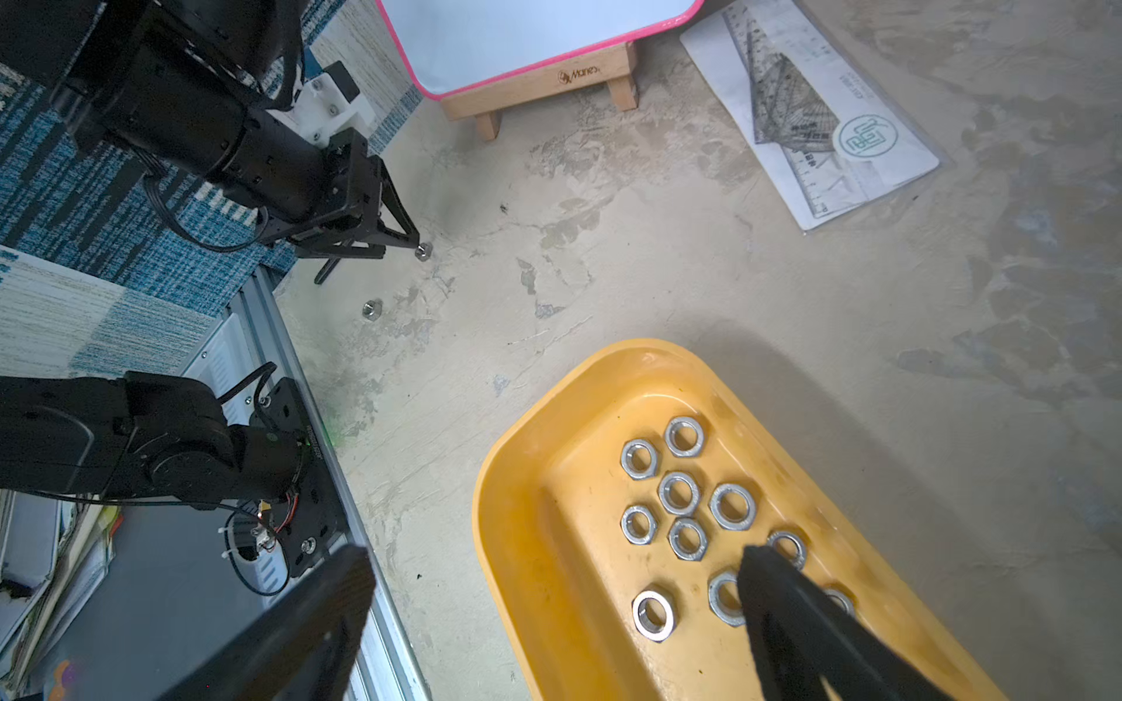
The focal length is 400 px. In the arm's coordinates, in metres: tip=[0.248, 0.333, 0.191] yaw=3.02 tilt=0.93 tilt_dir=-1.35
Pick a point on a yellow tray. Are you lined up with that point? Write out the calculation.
Yellow tray: at (567, 573)
Where the gripper would land if lowered straight down: (669, 544)
Gap right in the image ≈ -0.069 m
Gap up in the image ≈ -0.019 m
Image right, in the arm's axes = (cos(yaw), sin(yaw)) = (cos(3.02), sin(3.02)) = (-0.993, 0.121)
Image up, in the arm's axes = (-sin(yaw), cos(yaw)) = (-0.121, -0.993)
Move = gap right × image right + gap up × image up = -0.069 × (-0.993, 0.121) + (-0.019) × (-0.121, -0.993) = (0.071, 0.011) m
Goal = tip + move = (0.248, 0.333) + (0.071, 0.011) = (0.319, 0.344) m
Length of the move = √(0.071² + 0.011²) = 0.072 m
Lined up (within 0.02 m)? 0.072 ≥ 0.02, so no
